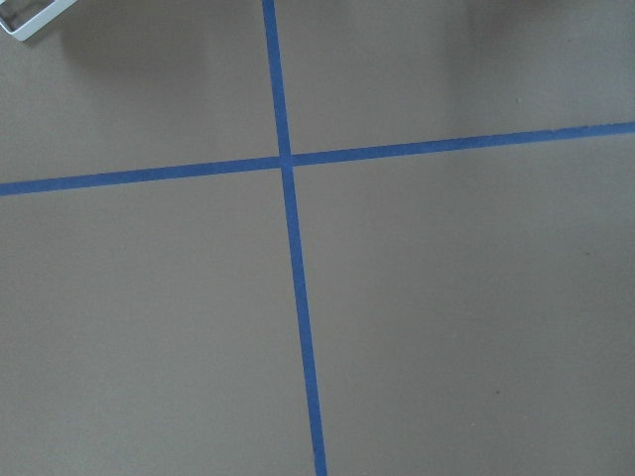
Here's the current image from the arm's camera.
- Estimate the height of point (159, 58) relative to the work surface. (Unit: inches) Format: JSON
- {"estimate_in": 0.0}
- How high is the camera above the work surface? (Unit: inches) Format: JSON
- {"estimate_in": 15.2}
